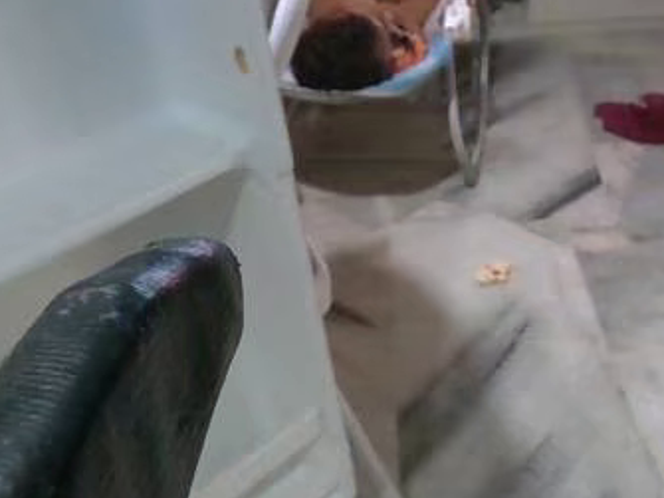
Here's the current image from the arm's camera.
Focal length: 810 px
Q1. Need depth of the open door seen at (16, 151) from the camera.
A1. about 446 millimeters

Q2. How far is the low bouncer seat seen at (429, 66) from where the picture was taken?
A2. about 1375 millimeters

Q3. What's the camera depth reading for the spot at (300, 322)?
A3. about 578 millimeters

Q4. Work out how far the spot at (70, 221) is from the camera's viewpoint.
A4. about 437 millimeters

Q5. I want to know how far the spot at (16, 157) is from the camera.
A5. about 447 millimeters

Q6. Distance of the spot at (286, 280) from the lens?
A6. about 555 millimeters

